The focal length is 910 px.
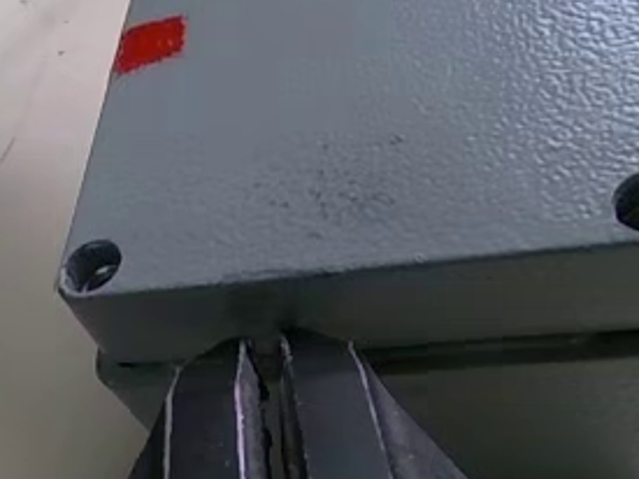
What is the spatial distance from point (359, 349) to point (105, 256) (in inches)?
1.25

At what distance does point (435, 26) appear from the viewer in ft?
0.363

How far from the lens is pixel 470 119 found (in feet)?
0.328

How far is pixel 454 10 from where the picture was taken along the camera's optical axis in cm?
11.1

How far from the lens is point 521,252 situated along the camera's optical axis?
8.8 cm

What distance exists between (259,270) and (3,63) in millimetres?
190

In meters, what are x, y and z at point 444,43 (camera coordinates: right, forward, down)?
(0.014, 0.108, -0.022)

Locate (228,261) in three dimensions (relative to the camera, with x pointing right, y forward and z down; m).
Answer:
(-0.010, 0.097, 0.002)

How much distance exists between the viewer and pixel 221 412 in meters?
0.086

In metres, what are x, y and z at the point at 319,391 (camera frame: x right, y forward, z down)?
(0.000, 0.088, 0.015)

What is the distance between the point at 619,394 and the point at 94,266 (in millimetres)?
61

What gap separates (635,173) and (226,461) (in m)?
0.046

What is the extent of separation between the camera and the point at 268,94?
0.113 metres

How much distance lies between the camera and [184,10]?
0.423 ft

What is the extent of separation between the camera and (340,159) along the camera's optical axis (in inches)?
4.03

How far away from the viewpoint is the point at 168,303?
0.100 meters

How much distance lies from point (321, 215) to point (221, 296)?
0.014 meters
